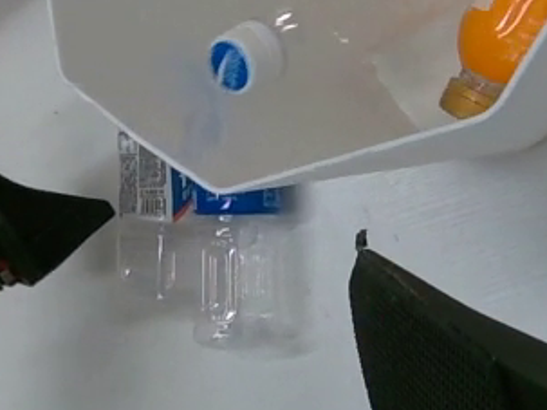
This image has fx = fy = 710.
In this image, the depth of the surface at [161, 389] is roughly 595 mm.
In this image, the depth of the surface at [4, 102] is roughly 692 mm.
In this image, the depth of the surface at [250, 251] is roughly 552 mm.
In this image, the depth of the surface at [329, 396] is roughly 522 mm.
